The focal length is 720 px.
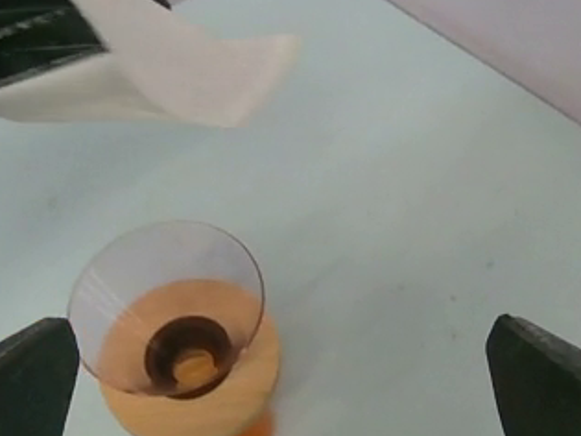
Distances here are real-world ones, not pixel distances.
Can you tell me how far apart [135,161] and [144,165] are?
0.45 inches

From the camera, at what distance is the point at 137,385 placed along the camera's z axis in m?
0.449

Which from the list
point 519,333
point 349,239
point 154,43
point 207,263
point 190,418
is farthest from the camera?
point 349,239

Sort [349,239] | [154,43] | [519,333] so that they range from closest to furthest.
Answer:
[519,333] → [154,43] → [349,239]

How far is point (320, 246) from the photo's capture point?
0.680m

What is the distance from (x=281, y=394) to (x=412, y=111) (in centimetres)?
34.2

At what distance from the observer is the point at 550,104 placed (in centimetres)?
76.6

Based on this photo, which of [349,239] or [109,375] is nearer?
[109,375]

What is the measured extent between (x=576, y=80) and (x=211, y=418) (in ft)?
1.690

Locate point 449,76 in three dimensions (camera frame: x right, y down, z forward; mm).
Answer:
(174, -155, 801)

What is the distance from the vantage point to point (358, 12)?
0.880 m

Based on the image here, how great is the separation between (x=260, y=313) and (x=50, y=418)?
0.336 m

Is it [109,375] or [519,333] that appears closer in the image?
[519,333]

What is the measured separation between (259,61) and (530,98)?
0.581 meters

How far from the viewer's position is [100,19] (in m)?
0.241

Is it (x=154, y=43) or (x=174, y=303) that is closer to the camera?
(x=154, y=43)

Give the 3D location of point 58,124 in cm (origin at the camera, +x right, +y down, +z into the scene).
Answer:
(-25.8, -10.3, 80.4)

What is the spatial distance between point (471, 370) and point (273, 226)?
22.8 cm

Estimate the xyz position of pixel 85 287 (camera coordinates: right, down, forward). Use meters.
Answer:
(-0.123, 0.042, 0.431)

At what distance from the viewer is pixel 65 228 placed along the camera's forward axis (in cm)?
71.8

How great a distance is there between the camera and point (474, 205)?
2.275 ft

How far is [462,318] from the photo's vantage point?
623 millimetres

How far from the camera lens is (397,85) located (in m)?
0.798
